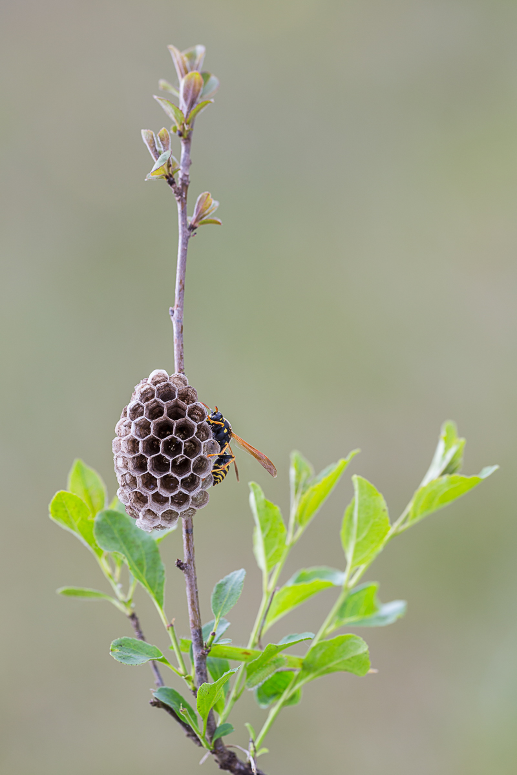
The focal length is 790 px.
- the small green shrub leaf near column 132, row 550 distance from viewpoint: 0.187 m
